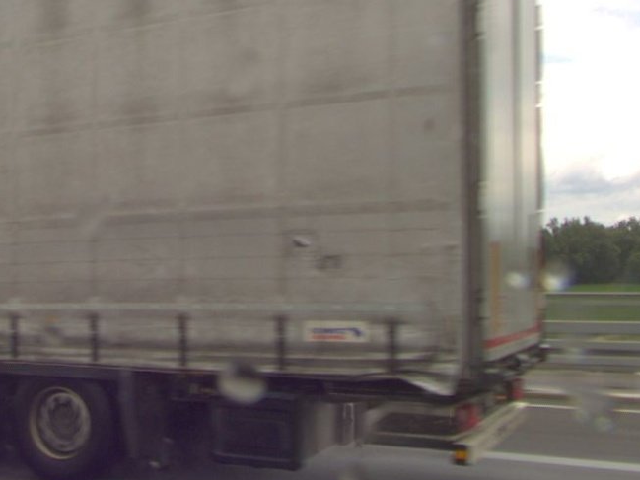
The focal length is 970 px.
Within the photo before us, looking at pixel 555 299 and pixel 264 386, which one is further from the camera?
pixel 264 386

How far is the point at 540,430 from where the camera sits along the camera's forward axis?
5722 mm

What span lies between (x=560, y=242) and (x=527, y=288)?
30cm

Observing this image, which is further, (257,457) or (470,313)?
(257,457)

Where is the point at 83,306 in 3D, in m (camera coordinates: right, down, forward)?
(-1.67, 0.45, 6.71)

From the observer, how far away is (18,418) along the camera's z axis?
6996 mm

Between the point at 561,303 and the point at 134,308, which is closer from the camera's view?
the point at 561,303

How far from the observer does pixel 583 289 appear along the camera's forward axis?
5721mm

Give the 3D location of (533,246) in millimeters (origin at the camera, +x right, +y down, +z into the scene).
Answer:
(1130, 45, 5790)

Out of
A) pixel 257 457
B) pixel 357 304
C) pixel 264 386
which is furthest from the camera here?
pixel 257 457

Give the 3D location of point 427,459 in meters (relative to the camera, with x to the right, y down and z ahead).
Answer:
(0.82, 1.70, 8.13)

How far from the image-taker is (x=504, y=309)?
19.0 ft

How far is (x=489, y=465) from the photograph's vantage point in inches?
308

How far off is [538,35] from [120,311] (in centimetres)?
312

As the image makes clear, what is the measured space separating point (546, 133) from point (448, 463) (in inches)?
127

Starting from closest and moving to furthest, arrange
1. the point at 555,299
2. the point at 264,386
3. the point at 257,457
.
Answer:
the point at 555,299 → the point at 264,386 → the point at 257,457

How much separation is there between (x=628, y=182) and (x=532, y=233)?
101 cm

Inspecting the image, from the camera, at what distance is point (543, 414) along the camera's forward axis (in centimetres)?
594

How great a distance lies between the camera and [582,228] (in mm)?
5718

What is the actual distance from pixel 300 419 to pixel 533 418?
91.9 inches

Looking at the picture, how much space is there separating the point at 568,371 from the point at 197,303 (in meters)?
2.24

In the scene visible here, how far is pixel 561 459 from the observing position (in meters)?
5.76

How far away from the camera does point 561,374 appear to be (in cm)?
570
